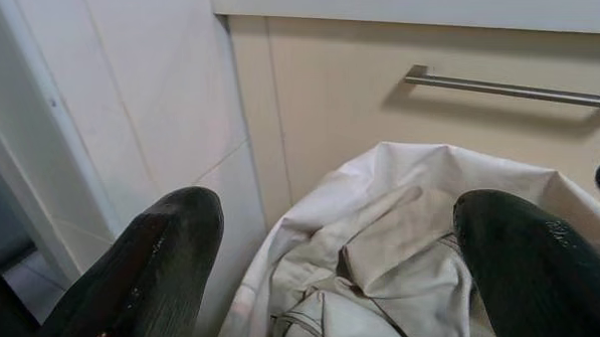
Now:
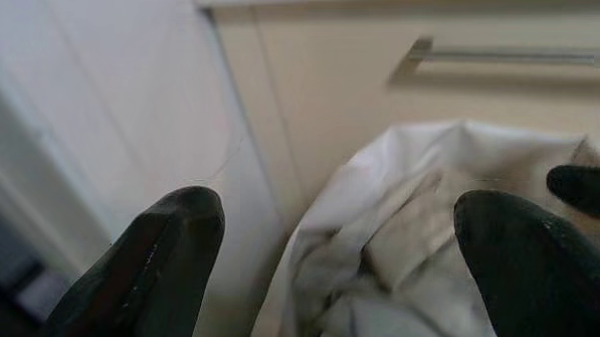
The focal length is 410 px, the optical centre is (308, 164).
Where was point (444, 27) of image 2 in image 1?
[438, 57]
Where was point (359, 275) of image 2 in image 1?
[334, 275]
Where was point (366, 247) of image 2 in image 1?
[344, 248]
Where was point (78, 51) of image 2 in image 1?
[102, 35]
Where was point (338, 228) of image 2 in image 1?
[319, 227]
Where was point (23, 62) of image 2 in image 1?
[52, 37]
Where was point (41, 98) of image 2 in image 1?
[62, 71]
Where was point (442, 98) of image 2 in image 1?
[431, 122]
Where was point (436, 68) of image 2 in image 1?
[428, 94]
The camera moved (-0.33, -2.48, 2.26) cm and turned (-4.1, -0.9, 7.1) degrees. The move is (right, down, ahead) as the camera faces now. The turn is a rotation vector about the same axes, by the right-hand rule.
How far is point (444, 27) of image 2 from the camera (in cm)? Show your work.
Match in image 1: (438, 57)
Lens distortion: small
Corrected for the turn = (438, 57) rotated by (4.1, 0.9, -7.1) degrees = (432, 8)
Disparity in y = 8 - 27 = -19 px
Pixels from centre = 8 - 164 = -156 px
Depth = (focal length × move down - pixels from centre × move ahead) / disparity = (410 × (-2.48) - (-156) × 2.26) / (-19) = (-1016.8 - (-352.56)) / (-19) = -664.24 / (-19) = 35.0 cm
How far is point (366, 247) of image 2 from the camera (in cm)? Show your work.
Match in image 1: (344, 248)
Lens distortion: small
Corrected for the turn = (344, 248) rotated by (4.1, 0.9, -7.1) degrees = (358, 213)
Disparity in y = 213 - 247 = -34 px
Pixels from centre = 213 - 164 = 49 px
Depth = (focal length × move down - pixels from centre × move ahead) / disparity = (410 × (-2.48) - 49 × 2.26) / (-34) = (-1016.8 - 110.74) / (-34) = -1127.54 / (-34) = 33.2 cm
